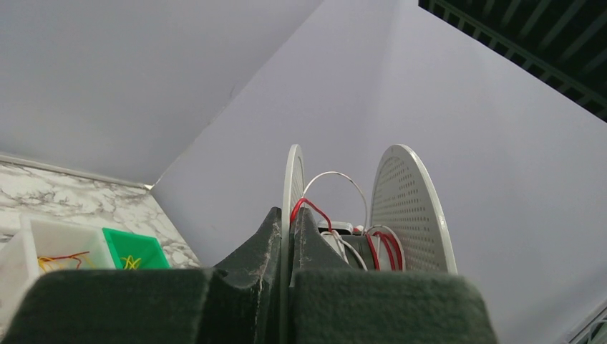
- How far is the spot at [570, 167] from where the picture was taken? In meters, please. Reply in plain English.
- Estimated at 0.684 m.
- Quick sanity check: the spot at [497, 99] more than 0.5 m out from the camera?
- yes
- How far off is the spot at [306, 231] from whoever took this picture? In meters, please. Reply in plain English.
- Its depth is about 0.108 m.
